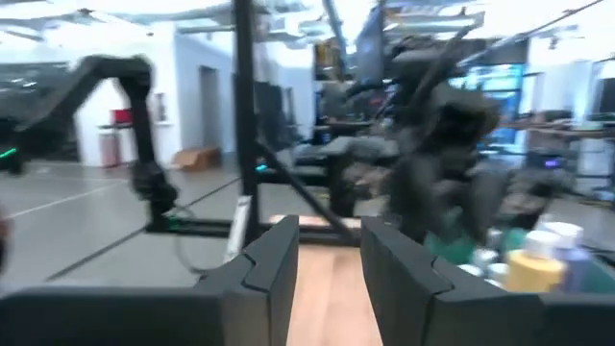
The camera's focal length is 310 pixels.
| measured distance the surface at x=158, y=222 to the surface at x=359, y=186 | 24.6in |
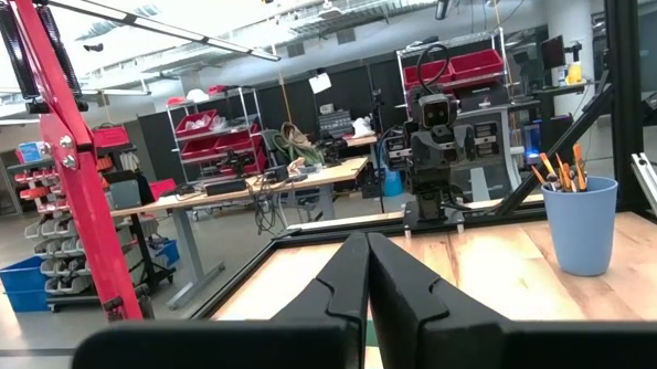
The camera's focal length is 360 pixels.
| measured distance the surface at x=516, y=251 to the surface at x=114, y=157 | 114.8in |
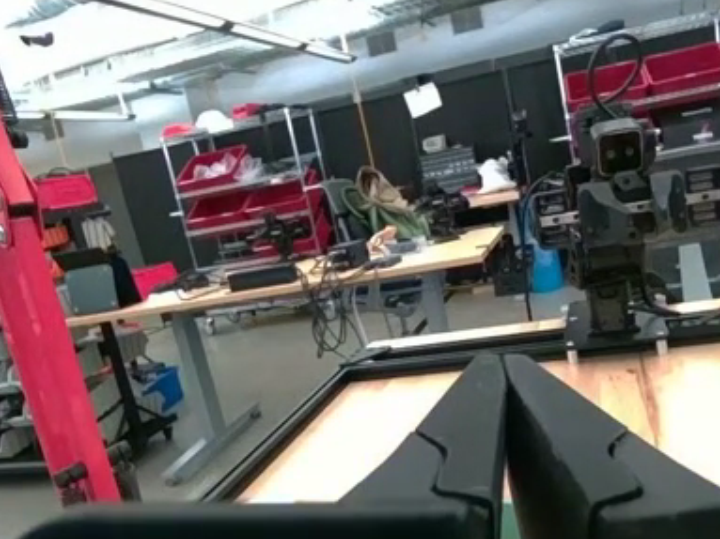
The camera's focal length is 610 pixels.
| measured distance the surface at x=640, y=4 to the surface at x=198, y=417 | 175.5in |
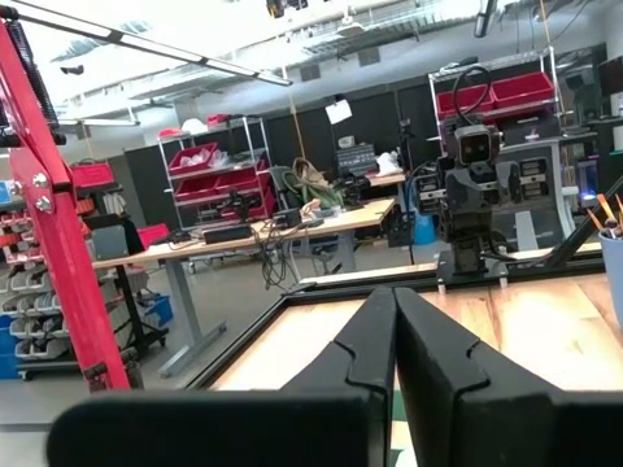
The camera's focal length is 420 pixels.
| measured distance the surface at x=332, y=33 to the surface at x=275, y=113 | 45.6in |
